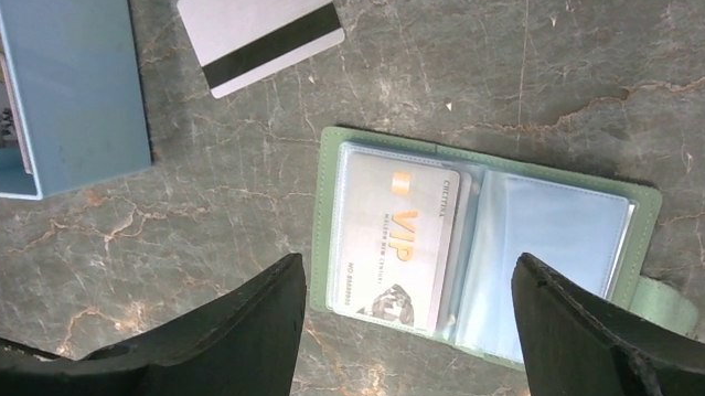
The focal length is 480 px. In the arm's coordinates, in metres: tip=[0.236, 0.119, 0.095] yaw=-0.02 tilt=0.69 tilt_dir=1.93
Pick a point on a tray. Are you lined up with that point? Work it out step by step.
Tray: at (70, 64)
Going straight down, the gripper lands at: (460, 204)
Error right in the image ~ -0.184 m
Error up in the image ~ 0.064 m
Image right, in the arm's axes = (cos(yaw), sin(yaw)) = (cos(-0.02), sin(-0.02)) = (1.000, -0.020)
Image up, in the arm's axes = (-sin(yaw), cos(yaw)) = (0.020, 1.000)
Move = error right * image right + error up * image up = -0.184 * (1.000, -0.020) + 0.064 * (0.020, 1.000) = (-0.183, 0.068) m
Target = tip + move = (0.236, 0.119) + (-0.183, 0.068) = (0.053, 0.187) m
Distance to move = sqrt((-0.183)**2 + 0.068**2) = 0.195 m
Lined up (within 0.02 m)? 0.195 >= 0.02, so no
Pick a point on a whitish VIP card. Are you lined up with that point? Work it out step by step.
Whitish VIP card: at (395, 241)
Going straight down, the gripper lands at: (460, 204)
Error right in the image ~ -0.033 m
Error up in the image ~ -0.021 m
Image right, in the arm's axes = (cos(yaw), sin(yaw)) = (cos(-0.02), sin(-0.02)) = (1.000, -0.020)
Image up, in the arm's axes = (-sin(yaw), cos(yaw)) = (0.020, 1.000)
Move = error right * image right + error up * image up = -0.033 * (1.000, -0.020) + (-0.021) * (0.020, 1.000) = (-0.033, -0.020) m
Target = tip + move = (0.236, 0.119) + (-0.033, -0.020) = (0.203, 0.099) m
Distance to move = sqrt((-0.033)**2 + (-0.020)**2) = 0.039 m
Lined up (within 0.02 m)? 0.039 >= 0.02, so no
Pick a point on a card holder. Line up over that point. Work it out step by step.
Card holder: at (555, 241)
Going straight down, the gripper lands at: (460, 204)
Error right in the image ~ 0.043 m
Error up in the image ~ -0.014 m
Image right, in the arm's axes = (cos(yaw), sin(yaw)) = (cos(-0.02), sin(-0.02)) = (1.000, -0.020)
Image up, in the arm's axes = (-sin(yaw), cos(yaw)) = (0.020, 1.000)
Move = error right * image right + error up * image up = 0.043 * (1.000, -0.020) + (-0.014) * (0.020, 1.000) = (0.043, -0.015) m
Target = tip + move = (0.236, 0.119) + (0.043, -0.015) = (0.279, 0.104) m
Distance to move = sqrt(0.043**2 + (-0.015)**2) = 0.046 m
Lined up to begin with (within 0.02 m)? 0.046 >= 0.02, so no
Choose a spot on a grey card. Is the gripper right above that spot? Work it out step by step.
Grey card: at (260, 14)
Going straight down, the gripper lands at: (460, 204)
Error right in the image ~ -0.106 m
Error up in the image ~ 0.088 m
Image right, in the arm's axes = (cos(yaw), sin(yaw)) = (cos(-0.02), sin(-0.02)) = (1.000, -0.020)
Image up, in the arm's axes = (-sin(yaw), cos(yaw)) = (0.020, 1.000)
Move = error right * image right + error up * image up = -0.106 * (1.000, -0.020) + 0.088 * (0.020, 1.000) = (-0.104, 0.090) m
Target = tip + move = (0.236, 0.119) + (-0.104, 0.090) = (0.132, 0.209) m
Distance to move = sqrt((-0.104)**2 + 0.090**2) = 0.138 m
Lined up (within 0.02 m)? 0.138 >= 0.02, so no
